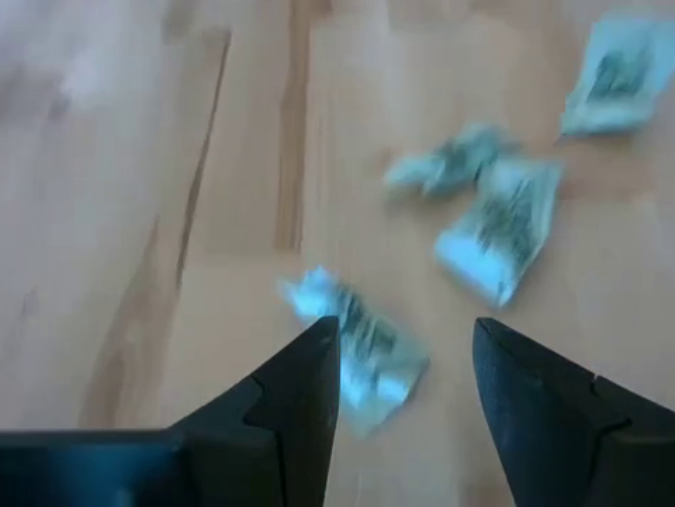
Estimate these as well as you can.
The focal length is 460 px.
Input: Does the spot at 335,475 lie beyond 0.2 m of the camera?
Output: no
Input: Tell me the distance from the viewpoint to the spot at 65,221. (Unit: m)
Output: Around 0.190 m.
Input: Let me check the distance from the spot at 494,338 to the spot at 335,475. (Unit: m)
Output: That's roughly 0.063 m.
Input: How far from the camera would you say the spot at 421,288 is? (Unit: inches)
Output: It's about 5.9 in away.
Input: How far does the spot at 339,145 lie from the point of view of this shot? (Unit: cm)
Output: It's roughly 19.4 cm from the lens.
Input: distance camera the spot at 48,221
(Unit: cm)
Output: Depth: 19.1 cm.
